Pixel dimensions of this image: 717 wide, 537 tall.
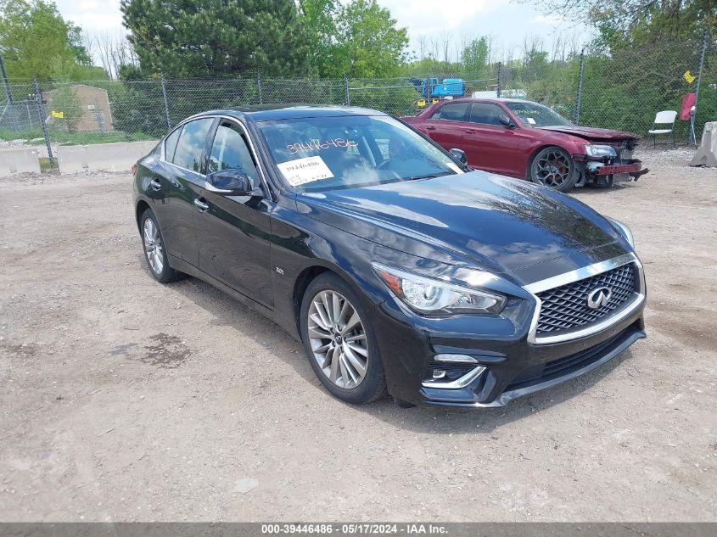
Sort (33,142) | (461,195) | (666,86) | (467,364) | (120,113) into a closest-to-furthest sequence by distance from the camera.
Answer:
(467,364)
(461,195)
(666,86)
(120,113)
(33,142)

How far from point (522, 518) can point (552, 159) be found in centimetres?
827

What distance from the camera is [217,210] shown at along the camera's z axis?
165 inches

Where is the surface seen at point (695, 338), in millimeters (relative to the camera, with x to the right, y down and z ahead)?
(2330, 481, 3951)

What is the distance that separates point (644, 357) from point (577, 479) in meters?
1.44

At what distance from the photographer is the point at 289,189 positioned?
3672 mm

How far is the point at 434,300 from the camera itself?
2.77 metres

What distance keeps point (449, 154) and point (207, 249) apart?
2.10 metres

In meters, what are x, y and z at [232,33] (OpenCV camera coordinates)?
(-4.60, -8.61, 20.92)

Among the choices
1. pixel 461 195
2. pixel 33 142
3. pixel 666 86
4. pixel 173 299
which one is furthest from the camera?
pixel 33 142

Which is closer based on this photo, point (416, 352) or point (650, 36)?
point (416, 352)

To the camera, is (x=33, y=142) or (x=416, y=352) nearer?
(x=416, y=352)

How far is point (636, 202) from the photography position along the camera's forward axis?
8844 millimetres

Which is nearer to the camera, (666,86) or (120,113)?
(666,86)

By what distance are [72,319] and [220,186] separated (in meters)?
2.10

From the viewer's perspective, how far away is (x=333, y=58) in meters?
40.2

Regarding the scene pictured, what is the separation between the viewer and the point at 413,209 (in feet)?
11.1

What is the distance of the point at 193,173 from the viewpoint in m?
4.62

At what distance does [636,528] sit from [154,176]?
459 cm

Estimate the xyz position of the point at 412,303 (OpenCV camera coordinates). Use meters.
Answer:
(0.26, 0.17, 2.78)

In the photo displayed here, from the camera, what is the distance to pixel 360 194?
11.9 feet

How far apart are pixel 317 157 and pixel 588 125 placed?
49.8 ft

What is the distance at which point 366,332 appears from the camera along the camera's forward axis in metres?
2.98
